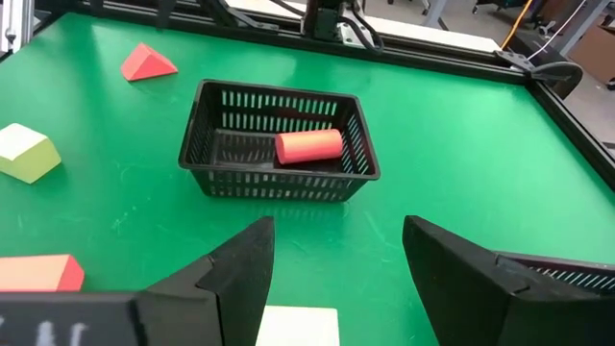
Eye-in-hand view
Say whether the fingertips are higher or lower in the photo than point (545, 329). higher
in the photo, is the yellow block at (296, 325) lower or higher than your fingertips lower
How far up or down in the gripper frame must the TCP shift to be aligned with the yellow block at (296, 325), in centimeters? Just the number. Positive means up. -8.9
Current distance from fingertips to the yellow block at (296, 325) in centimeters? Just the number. 10.0
